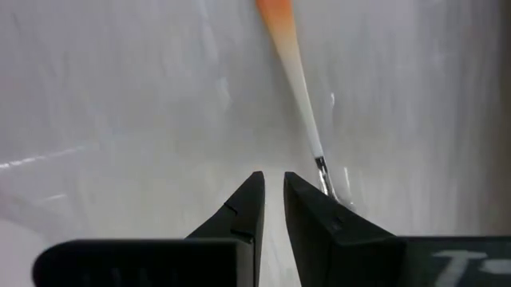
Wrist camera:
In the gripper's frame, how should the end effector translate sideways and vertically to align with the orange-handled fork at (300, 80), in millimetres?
Right by 12mm, up by 40mm.
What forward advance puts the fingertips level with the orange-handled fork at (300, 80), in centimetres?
About 3.3cm.
